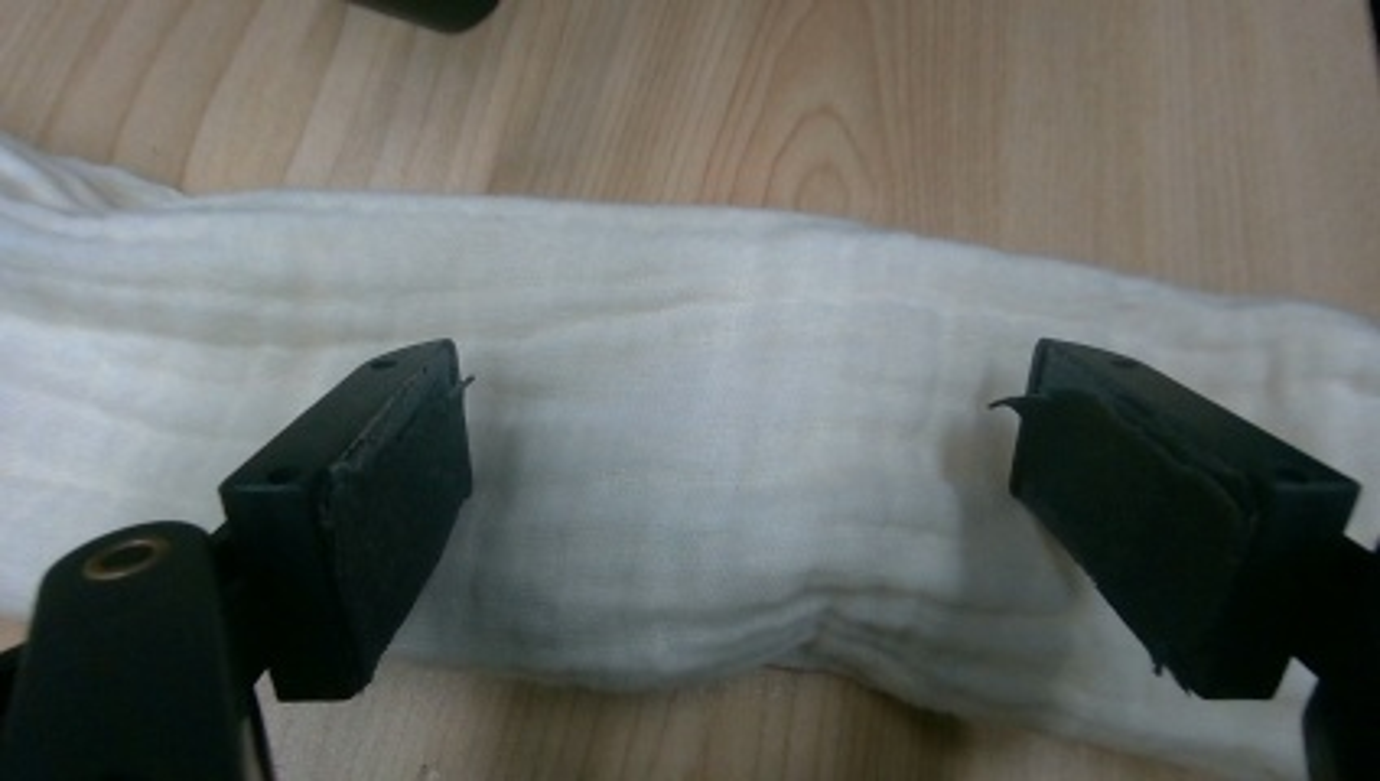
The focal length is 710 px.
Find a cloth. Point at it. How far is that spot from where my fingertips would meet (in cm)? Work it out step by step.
Where the fingertips would meet: pixel (753, 403), depth ~ 11.2 cm
Cloth: pixel (740, 512), depth ~ 8.6 cm
Forward = object depth - fingertip depth = 8.6 - 11.2 = -2.6 cm
Right of the fingertips ~ -0.4 cm
Down from the fingertips ~ 1.3 cm
Total distance = sqrt(forward**2 + right**2 + down**2) = sqrt((-2.6)**2 + (-0.4)**2 + 1.3**2) = 2.9 cm
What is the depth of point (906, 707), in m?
0.10
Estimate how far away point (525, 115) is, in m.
0.14
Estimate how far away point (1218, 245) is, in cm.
13.5
